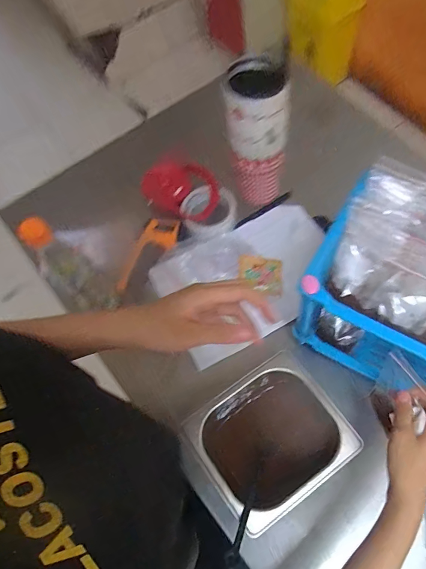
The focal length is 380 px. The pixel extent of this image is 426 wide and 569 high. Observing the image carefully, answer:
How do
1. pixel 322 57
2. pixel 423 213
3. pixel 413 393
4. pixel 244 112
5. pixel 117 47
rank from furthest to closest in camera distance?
pixel 117 47 → pixel 322 57 → pixel 244 112 → pixel 423 213 → pixel 413 393

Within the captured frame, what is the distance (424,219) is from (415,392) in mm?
211

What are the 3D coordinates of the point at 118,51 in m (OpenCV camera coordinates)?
(-0.430, -1.098, 2.135)

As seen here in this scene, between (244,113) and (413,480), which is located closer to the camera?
(413,480)

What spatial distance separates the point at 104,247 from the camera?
76.2cm

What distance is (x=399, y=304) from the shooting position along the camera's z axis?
1.374ft

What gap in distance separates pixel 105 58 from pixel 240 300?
2.490 m

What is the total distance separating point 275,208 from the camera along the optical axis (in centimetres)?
71.5

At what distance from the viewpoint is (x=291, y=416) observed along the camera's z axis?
49.3 cm

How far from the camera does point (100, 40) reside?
2336mm

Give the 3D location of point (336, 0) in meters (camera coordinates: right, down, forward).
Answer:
(0.534, -1.160, 1.733)

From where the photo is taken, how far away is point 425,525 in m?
0.435

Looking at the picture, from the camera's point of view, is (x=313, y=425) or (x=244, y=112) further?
(x=244, y=112)

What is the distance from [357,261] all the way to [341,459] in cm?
24.0

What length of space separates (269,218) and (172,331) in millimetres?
426

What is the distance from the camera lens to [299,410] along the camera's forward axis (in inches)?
19.40

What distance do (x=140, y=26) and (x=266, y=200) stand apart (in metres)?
1.798

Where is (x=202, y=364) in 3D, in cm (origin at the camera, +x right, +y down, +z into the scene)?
(-1.5, 13.2, 59.5)

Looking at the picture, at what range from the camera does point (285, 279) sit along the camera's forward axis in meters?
0.637

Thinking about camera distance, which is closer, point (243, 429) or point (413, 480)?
point (413, 480)

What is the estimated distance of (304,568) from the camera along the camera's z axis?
45.0 centimetres

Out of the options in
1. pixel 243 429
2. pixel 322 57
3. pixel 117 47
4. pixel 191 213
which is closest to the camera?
pixel 243 429

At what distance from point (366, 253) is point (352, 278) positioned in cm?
3.3
